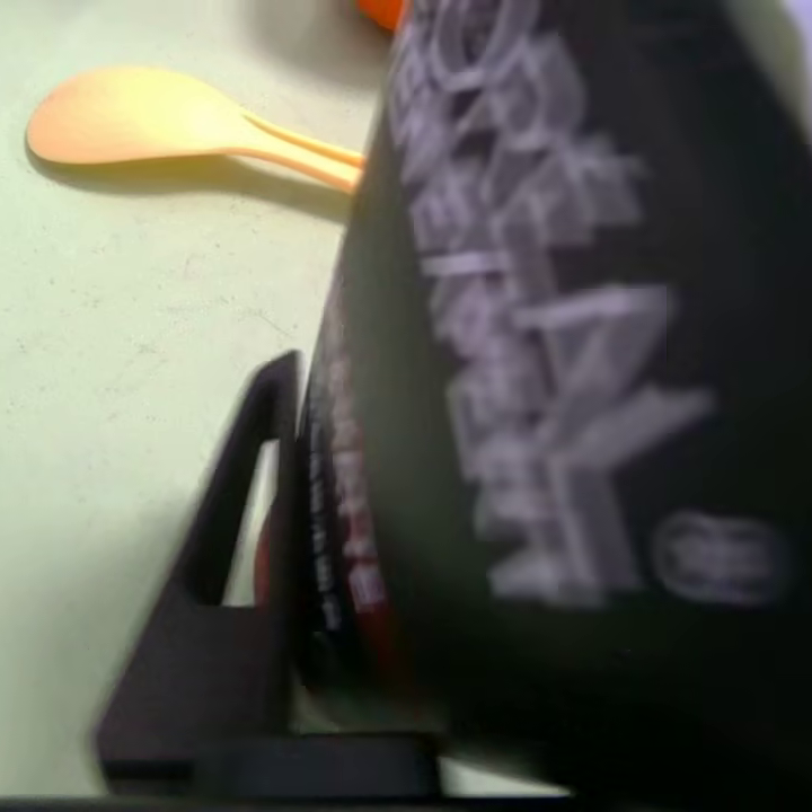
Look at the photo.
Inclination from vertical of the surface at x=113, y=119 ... 78 deg
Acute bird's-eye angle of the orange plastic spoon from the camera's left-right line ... 3 deg
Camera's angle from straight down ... 32 deg
